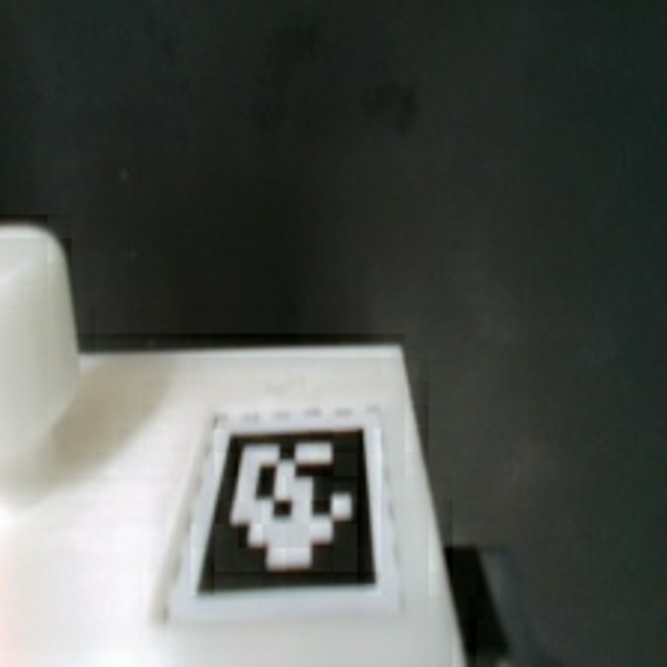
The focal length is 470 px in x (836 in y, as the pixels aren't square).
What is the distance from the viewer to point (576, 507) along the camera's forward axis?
0.15m

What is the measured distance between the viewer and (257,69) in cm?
12.2

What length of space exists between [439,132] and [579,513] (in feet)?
0.28

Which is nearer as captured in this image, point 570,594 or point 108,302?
point 108,302

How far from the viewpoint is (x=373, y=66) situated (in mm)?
123

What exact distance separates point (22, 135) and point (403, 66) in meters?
0.10

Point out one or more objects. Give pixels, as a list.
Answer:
- rounded white knob (31, 329)

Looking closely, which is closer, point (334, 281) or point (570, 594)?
point (334, 281)

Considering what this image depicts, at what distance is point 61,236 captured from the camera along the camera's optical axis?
0.13 m

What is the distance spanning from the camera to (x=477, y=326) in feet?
0.46

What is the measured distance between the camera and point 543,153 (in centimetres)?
12.8

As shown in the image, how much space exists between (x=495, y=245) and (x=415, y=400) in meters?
0.04

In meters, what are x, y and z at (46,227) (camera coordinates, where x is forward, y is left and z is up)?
(0.129, 0.080, 0.015)

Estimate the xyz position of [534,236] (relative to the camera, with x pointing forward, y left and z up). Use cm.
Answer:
(13.4, -5.6, 1.5)

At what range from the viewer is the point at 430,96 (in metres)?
0.12

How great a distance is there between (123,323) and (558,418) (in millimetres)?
131

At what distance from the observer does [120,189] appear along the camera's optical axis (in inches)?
5.02
